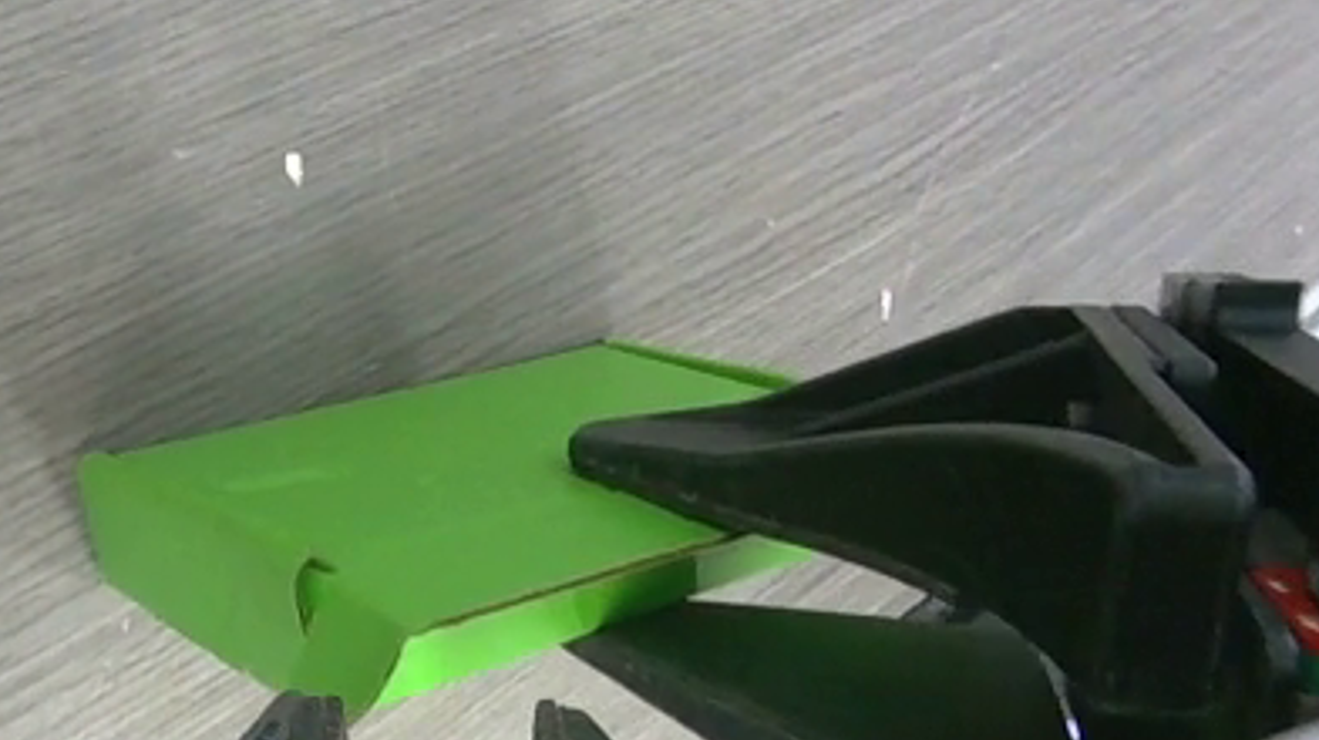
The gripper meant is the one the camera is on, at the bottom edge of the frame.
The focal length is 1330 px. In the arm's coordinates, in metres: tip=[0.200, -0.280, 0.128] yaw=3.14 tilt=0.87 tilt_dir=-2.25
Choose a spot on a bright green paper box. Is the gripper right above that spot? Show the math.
Bright green paper box: at (368, 553)
Going straight down, the gripper lands at: (297, 663)
Offset right in the picture ≈ 0.016 m
Offset up in the picture ≈ 0.012 m
Picture right, in the arm's axes = (cos(yaw), sin(yaw)) = (cos(3.14), sin(3.14)) = (-1.000, 0.002)
Picture up, in the arm's axes = (-sin(yaw), cos(yaw)) = (-0.002, -1.000)
Move = offset right × picture right + offset up × picture up = 0.016 × (-1.000, 0.002) + 0.012 × (-0.002, -1.000) = (-0.016, -0.012) m
Target = tip + move = (0.200, -0.280) + (-0.016, -0.012) = (0.184, -0.292) m
Distance to move = √((-0.016)² + (-0.012)²) = 0.02000 m
Lined up (within 0.02 m)? 0.02000 ≥ 0.02, so no
